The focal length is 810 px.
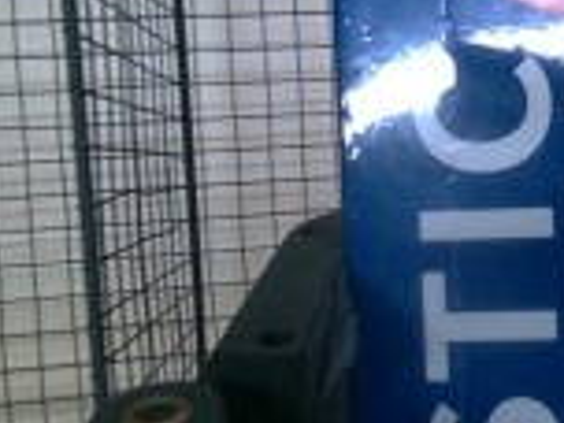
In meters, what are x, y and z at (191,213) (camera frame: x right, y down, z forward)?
(-0.036, 0.001, 0.362)

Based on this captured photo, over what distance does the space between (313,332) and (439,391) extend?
0.02 meters

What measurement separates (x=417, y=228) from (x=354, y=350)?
14mm

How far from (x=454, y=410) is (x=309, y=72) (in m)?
0.28

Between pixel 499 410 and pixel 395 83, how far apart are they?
0.04 metres

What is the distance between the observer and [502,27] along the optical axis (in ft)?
0.25

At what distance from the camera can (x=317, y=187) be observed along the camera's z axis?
0.36 meters

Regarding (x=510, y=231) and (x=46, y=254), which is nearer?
(x=510, y=231)

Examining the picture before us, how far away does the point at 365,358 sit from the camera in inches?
3.26

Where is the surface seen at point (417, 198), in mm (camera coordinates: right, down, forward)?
(14, -1, 81)

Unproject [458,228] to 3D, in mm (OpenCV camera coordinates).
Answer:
(18, 2, 79)

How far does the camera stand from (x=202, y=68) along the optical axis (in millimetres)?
357

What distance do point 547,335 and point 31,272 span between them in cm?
32.5

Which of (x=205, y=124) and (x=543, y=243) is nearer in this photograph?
(x=543, y=243)

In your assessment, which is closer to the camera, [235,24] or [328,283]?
[328,283]

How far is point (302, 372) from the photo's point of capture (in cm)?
7.1

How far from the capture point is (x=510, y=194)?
0.08 m

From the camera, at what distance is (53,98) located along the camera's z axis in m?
0.37

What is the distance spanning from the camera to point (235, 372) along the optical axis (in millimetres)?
73

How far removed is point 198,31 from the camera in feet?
1.17
